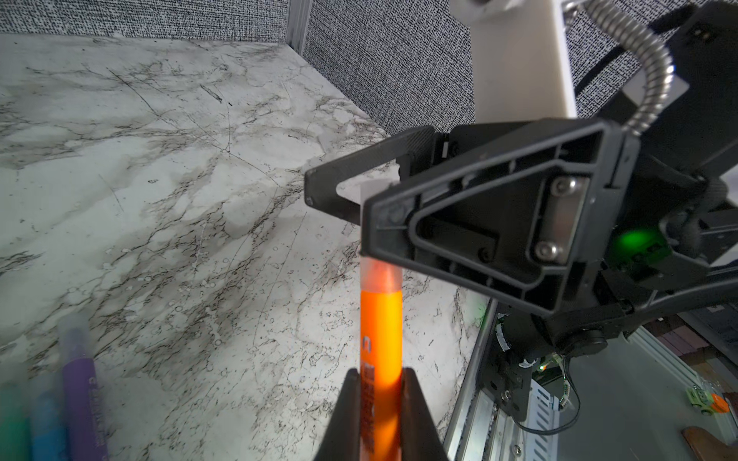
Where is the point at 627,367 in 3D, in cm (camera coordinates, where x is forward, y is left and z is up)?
(47.3, -46.0, -22.9)

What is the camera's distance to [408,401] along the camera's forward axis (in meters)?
0.076

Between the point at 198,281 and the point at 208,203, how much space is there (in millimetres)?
98

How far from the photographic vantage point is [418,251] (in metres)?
0.083

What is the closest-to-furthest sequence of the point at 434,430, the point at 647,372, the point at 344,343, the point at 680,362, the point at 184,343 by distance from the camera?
the point at 434,430, the point at 184,343, the point at 344,343, the point at 647,372, the point at 680,362

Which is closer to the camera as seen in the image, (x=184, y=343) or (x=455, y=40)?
(x=184, y=343)

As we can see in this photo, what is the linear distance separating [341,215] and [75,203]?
0.999ft

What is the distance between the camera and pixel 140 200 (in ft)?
0.909

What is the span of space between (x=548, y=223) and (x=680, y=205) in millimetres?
112

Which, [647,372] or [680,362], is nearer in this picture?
[647,372]

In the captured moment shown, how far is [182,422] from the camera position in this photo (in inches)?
7.72

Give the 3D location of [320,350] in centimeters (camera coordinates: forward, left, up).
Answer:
(26.8, 5.9, -11.3)

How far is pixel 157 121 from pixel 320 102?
300mm

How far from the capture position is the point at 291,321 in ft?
0.892

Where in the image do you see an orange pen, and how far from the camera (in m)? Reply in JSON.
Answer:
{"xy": [381, 331], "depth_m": 0.085}

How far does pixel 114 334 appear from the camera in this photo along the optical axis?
208 millimetres

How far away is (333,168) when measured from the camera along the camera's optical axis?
0.114 metres

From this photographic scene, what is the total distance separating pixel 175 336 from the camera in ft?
0.734
